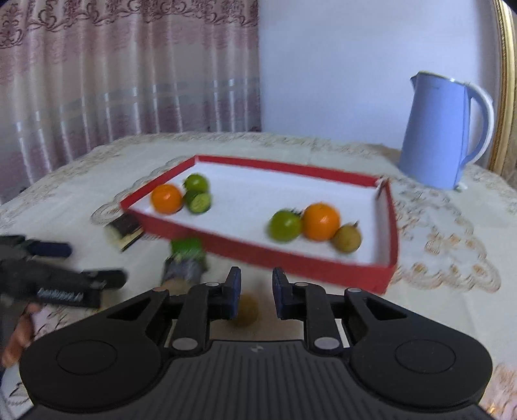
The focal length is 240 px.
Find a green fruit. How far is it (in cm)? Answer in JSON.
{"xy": [284, 228], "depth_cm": 23.4}
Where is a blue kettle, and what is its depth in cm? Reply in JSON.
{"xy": [435, 158], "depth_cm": 35.7}
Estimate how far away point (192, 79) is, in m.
0.945
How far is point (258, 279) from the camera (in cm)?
20.8
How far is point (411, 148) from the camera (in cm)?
39.8
